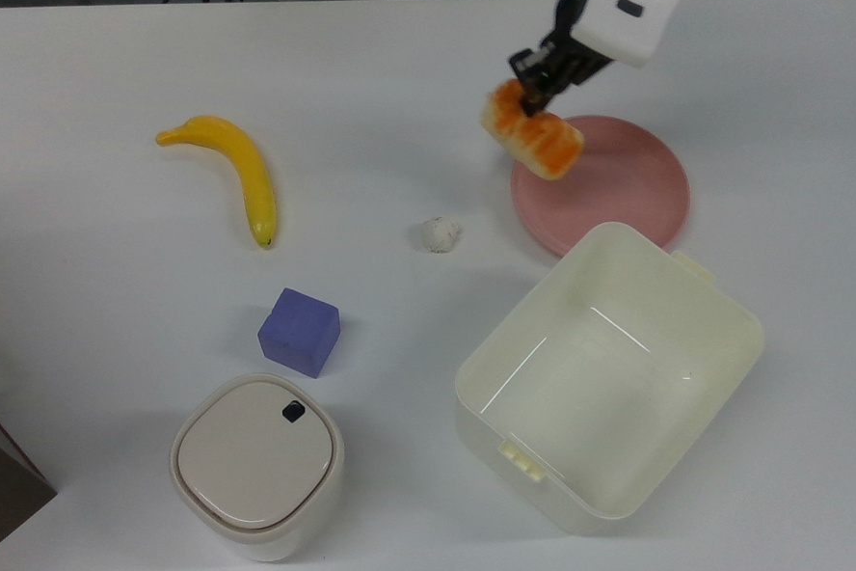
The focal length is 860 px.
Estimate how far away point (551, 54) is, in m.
0.756
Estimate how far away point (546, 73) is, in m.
0.808
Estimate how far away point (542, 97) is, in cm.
83.0
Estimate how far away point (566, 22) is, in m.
0.731
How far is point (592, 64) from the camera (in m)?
0.788
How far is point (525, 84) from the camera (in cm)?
78.2
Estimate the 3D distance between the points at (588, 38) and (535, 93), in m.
0.151
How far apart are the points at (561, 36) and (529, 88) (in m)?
0.063
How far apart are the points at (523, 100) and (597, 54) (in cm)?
12.7
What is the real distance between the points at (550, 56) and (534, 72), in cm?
2.4
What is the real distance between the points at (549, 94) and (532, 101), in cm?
2.1
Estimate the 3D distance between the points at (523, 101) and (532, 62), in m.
0.094
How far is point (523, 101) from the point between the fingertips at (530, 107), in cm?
1.7
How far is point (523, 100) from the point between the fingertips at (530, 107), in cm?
1.9
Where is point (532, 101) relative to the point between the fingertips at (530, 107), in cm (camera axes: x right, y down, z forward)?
-0.3, 0.1, -2.9
